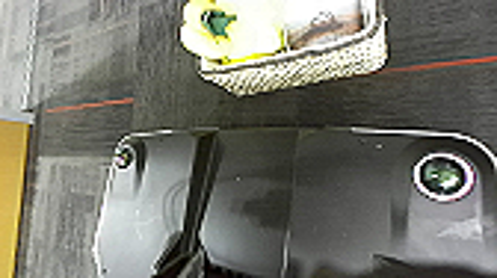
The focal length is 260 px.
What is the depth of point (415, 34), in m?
0.556
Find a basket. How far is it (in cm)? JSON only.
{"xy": [353, 57], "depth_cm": 51.1}
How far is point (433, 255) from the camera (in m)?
0.278
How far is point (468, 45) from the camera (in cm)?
51.0
